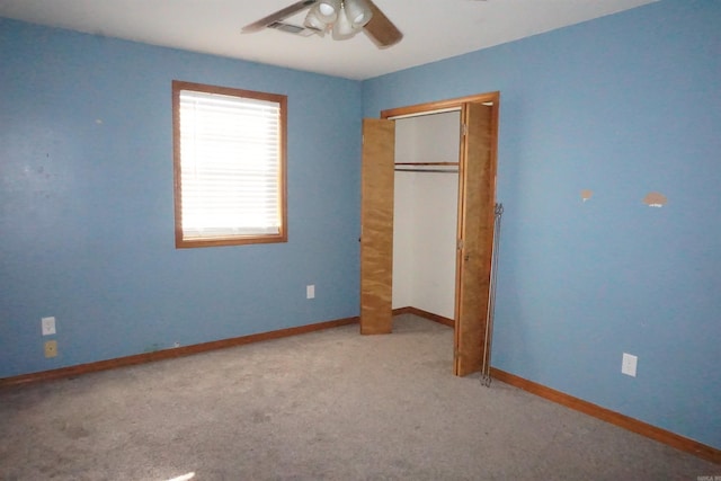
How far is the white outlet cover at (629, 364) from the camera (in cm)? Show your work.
Edges: (629, 353), (629, 376)
Actual size ≈ 13.8 cm
Size in pixels = 376 - 353 = 23 px
Focal length ≈ 480 px
Depth = focal length · actual size / size in pixels = 480 · 13.8 / 23 = 288.0 cm
